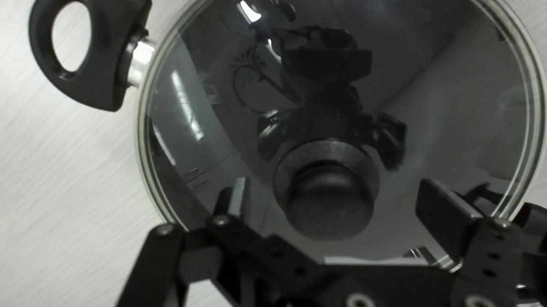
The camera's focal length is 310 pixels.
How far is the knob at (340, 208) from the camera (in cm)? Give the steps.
Physical size ≈ 4.4 cm
Edge pixels: (291, 184), (368, 222)
Size in the image = √((368 − 291)² + (222 − 184)²) = 86 px
Distance = focal length × physical size ÷ size in the image = 310 × 4.4 ÷ 86 = 15.9 cm
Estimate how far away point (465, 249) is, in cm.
12.6
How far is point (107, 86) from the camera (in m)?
0.20
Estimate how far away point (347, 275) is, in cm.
8.3
